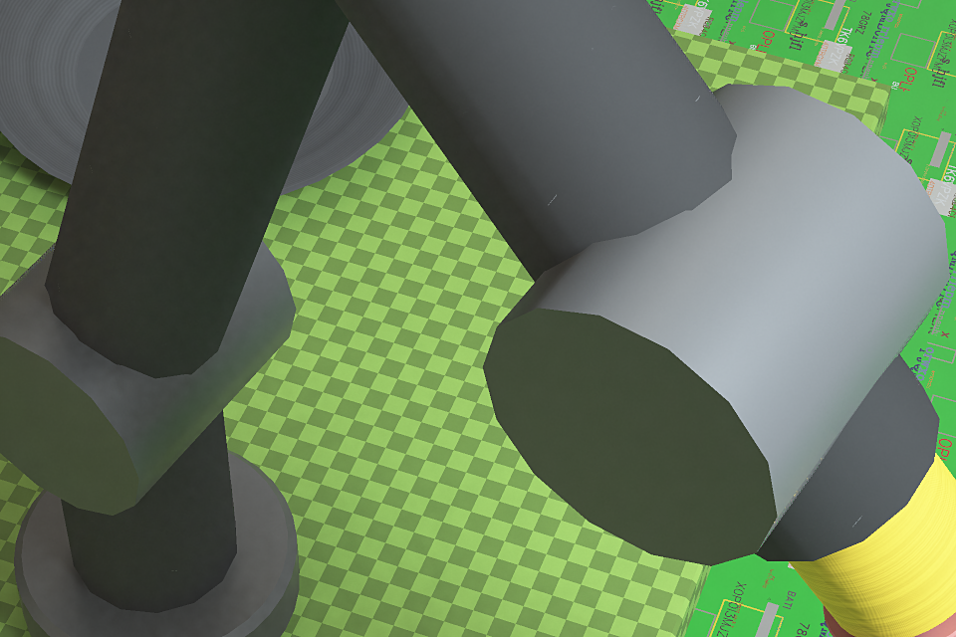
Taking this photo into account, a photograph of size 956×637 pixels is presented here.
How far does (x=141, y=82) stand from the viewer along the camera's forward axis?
90.4 centimetres

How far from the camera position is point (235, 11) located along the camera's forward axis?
849mm

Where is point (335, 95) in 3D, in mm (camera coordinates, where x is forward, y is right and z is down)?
(1450, -78, -121)

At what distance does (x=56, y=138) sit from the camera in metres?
1.416

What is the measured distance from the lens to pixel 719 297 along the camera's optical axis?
740mm

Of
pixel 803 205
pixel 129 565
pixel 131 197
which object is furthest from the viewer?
pixel 129 565

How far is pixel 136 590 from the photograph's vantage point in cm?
118.6

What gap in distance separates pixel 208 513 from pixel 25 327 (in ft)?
0.499

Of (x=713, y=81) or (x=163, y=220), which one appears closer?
(x=163, y=220)

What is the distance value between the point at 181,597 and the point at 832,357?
20.08 inches

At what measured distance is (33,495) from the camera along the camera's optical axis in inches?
50.51

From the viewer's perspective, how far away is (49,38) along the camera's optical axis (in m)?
1.471

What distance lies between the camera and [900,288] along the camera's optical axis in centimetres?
77.9

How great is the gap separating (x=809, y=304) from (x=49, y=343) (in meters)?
0.395

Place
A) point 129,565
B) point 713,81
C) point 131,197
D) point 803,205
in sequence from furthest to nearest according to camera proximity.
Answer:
point 713,81 > point 129,565 > point 131,197 > point 803,205

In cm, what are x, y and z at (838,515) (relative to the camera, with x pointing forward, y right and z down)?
(79.7, 10.8, 5.9)

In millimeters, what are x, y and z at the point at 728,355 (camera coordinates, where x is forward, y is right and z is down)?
(733, 69, 10)

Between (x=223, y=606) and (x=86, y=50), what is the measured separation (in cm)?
40.3

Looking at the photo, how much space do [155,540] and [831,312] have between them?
477mm

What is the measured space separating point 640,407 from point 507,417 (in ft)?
0.187

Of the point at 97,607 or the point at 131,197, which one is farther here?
the point at 97,607

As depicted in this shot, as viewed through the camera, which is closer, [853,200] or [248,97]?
[853,200]

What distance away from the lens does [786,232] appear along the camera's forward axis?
2.487 ft
